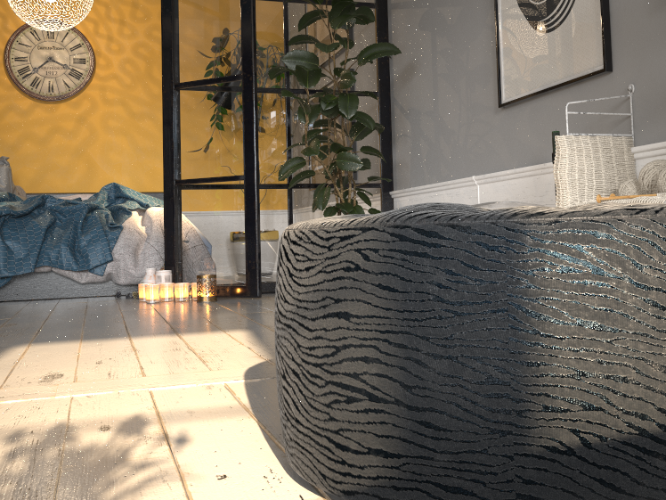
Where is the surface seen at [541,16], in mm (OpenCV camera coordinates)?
(863, -963, 3155)

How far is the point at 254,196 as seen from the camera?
427cm

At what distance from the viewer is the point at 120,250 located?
4831 mm

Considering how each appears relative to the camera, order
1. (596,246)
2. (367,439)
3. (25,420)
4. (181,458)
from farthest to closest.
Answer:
(25,420), (181,458), (367,439), (596,246)

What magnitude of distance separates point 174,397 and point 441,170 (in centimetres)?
282

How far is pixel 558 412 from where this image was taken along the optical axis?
78cm

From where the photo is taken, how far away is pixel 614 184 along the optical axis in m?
2.61

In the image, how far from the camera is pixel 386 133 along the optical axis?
4.93 meters

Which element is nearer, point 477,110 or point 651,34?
point 651,34

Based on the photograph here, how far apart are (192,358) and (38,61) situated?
544 cm

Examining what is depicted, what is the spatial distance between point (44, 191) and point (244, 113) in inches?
129

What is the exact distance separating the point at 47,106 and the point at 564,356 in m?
6.81

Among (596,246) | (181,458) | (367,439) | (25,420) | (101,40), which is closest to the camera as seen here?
(596,246)

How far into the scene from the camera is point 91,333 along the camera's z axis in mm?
2917

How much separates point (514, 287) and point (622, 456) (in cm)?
19

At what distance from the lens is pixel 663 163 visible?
2.39m

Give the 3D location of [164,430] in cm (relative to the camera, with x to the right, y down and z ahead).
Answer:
(-29, 30, 139)

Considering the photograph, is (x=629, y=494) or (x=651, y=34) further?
(x=651, y=34)

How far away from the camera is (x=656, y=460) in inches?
30.6

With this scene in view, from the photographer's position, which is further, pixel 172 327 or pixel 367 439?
pixel 172 327

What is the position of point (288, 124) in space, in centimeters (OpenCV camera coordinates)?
(-27, -76, 476)

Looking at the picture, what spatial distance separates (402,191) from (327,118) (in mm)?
649

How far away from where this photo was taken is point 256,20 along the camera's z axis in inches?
185
